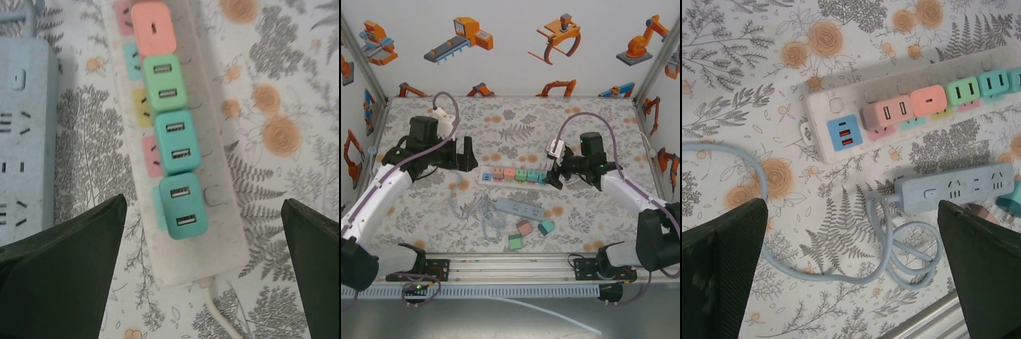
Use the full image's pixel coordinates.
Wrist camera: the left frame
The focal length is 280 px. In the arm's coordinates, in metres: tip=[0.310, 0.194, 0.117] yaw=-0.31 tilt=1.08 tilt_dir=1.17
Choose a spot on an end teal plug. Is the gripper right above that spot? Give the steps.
End teal plug: at (181, 209)
Where the gripper would land: (196, 207)
Error right in the image ≈ -0.010 m
Error up in the image ≈ -0.001 m
Image right, in the arm's axes = (cos(yaw), sin(yaw)) = (cos(-0.31), sin(-0.31)) = (0.952, -0.305)
Image up, in the arm's axes = (-sin(yaw), cos(yaw)) = (0.305, 0.952)
Move = error right · image right + error up · image up = -0.010 · (0.952, -0.305) + (-0.001) · (0.305, 0.952) = (-0.010, 0.002) m
Goal = tip + move = (0.310, 0.194) + (-0.010, 0.002) = (0.300, 0.196) m
Length of the move = √((-0.010)² + 0.002²) = 0.010 m
Lined up (within 0.02 m)? 0.010 < 0.02, so yes
